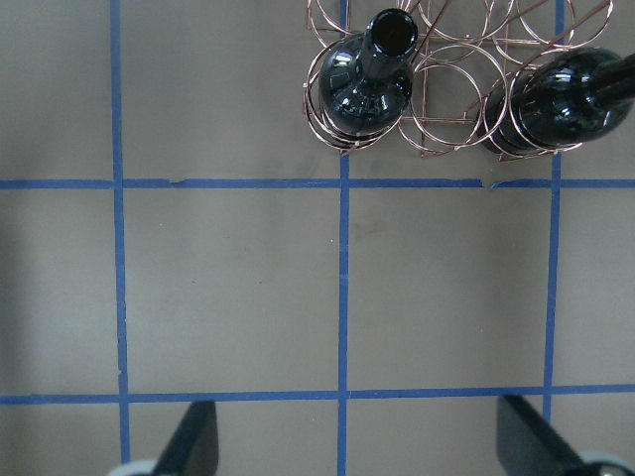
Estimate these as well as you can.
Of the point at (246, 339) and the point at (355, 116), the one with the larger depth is the point at (246, 339).
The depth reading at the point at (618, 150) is 20.2 inches.
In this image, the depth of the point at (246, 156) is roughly 19.5 inches.
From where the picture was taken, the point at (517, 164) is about 20.0 inches away.
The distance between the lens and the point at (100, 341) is 19.8 inches.
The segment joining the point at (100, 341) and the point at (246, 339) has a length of 6.3 inches.
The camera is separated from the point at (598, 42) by 19.8 inches.
